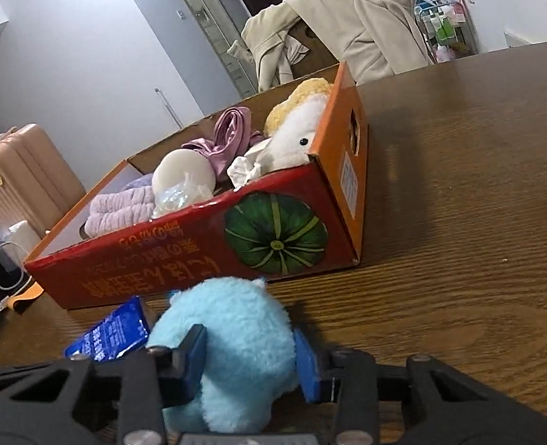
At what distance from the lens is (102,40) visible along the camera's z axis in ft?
8.099

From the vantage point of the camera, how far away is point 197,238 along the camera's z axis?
8.27 inches

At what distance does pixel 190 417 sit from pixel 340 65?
0.308 m

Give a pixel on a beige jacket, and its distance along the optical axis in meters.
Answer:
(346, 21), 0.858 meters

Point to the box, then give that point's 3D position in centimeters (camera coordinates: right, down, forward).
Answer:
(201,259), at (-4.5, 2.3, 22.2)

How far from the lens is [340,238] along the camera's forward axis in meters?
0.188

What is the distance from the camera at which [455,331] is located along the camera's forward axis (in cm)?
13.9

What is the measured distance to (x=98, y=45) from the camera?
2.499 m

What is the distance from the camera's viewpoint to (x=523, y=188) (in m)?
0.183

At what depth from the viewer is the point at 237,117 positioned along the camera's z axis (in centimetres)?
34.2

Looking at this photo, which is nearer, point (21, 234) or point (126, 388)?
point (126, 388)

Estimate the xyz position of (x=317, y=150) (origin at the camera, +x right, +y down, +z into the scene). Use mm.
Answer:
(21, -34, 168)

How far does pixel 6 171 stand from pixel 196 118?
2.375 m

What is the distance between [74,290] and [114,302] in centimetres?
4.8

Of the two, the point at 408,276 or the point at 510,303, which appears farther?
the point at 408,276

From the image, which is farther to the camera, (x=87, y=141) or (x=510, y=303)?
(x=87, y=141)

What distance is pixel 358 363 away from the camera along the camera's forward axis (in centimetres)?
8.8

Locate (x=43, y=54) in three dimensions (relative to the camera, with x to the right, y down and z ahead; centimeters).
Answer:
(-211.4, -163.9, 261.4)

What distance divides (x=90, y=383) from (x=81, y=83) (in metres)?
3.423
